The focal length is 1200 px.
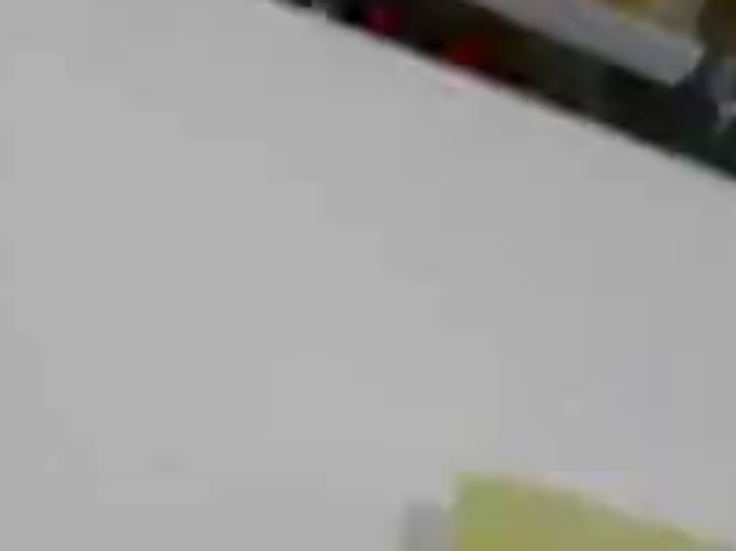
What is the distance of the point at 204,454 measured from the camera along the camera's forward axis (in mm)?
283

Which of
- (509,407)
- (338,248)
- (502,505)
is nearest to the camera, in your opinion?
(502,505)

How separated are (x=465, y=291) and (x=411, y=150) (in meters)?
0.10

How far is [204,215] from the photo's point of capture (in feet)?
1.24

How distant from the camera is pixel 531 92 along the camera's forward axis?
123.1cm

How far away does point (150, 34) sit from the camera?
1.564 feet

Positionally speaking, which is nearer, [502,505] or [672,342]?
[502,505]

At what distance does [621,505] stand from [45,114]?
21.8cm

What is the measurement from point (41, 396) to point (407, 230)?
0.17 m

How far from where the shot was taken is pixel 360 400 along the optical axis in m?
0.32

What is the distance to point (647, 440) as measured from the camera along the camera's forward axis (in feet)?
1.16

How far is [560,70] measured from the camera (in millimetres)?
1234

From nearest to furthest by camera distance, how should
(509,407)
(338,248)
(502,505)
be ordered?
1. (502,505)
2. (509,407)
3. (338,248)

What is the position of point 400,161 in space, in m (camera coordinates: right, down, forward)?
(0.014, -0.043, 0.462)

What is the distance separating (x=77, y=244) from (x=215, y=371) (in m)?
0.06

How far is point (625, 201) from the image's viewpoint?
50.8 centimetres

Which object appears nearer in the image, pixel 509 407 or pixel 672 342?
pixel 509 407

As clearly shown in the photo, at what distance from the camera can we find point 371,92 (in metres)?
0.51

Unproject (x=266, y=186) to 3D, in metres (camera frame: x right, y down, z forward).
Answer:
(-0.032, -0.029, 0.407)

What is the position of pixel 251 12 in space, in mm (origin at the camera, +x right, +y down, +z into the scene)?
(-48, -112, 531)

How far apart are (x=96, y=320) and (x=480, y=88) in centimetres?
29.0

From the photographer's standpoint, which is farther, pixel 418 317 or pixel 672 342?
pixel 672 342

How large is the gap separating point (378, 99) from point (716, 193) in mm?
170
